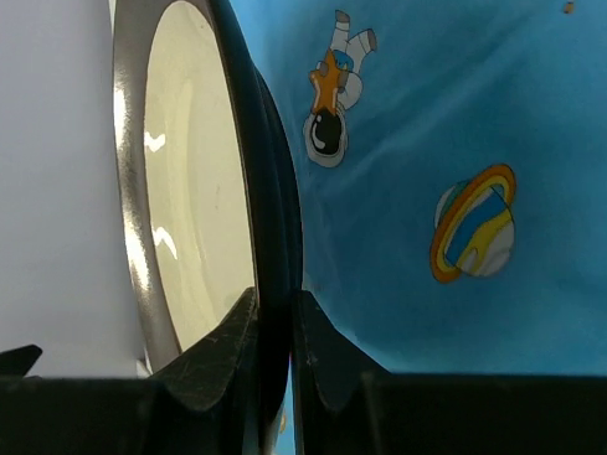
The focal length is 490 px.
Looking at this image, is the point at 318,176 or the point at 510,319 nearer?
the point at 510,319

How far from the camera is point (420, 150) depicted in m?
0.211

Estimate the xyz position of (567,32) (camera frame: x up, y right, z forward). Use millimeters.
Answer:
(60, 81, 154)

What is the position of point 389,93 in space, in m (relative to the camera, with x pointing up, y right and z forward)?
(0.060, 0.038, 0.221)

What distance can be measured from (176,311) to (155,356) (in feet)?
0.094

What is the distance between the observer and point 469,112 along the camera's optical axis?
187 mm

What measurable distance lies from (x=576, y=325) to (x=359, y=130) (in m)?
0.127

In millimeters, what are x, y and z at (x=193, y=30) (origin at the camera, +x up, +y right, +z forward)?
(82, -46, 201)

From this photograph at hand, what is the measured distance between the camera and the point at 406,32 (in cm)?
20.8

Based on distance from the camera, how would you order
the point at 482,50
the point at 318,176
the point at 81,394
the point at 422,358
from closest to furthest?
the point at 81,394, the point at 482,50, the point at 422,358, the point at 318,176

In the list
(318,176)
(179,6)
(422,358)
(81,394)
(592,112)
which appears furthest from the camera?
(318,176)

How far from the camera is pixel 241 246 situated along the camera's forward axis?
20.0 cm

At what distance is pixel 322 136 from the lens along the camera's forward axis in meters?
0.268

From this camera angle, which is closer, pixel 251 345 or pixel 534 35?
pixel 251 345

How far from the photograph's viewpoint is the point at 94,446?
31 millimetres

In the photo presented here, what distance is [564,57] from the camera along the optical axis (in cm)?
15.6

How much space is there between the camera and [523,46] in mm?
166

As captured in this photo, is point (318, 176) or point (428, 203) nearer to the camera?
point (428, 203)

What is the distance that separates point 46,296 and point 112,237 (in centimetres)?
12.1

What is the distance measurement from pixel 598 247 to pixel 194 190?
0.174 metres

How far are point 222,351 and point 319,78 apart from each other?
201mm

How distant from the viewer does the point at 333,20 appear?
24.7 centimetres

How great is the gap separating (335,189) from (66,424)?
0.238 m
